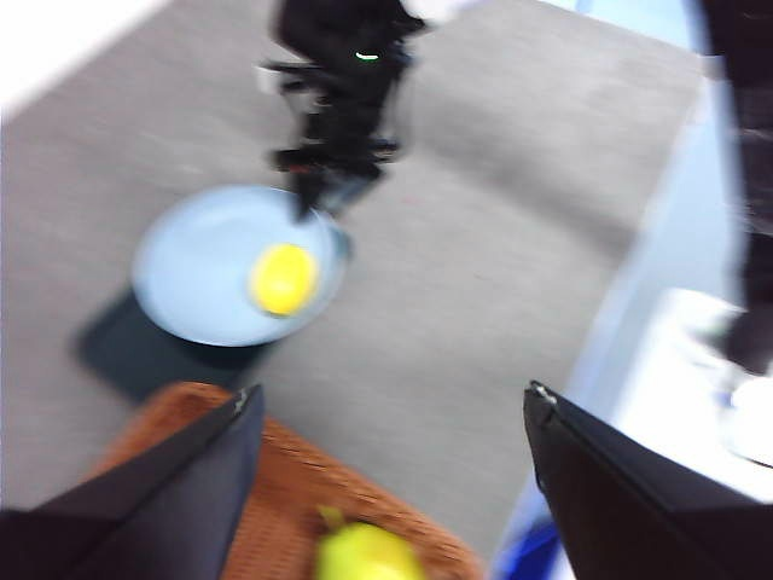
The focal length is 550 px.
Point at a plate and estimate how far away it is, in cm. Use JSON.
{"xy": [207, 278], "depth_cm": 59.2}
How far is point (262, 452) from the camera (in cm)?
46.3
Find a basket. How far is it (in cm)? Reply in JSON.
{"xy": [303, 509], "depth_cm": 46.0}
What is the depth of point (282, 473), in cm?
46.1
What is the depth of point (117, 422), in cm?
51.2
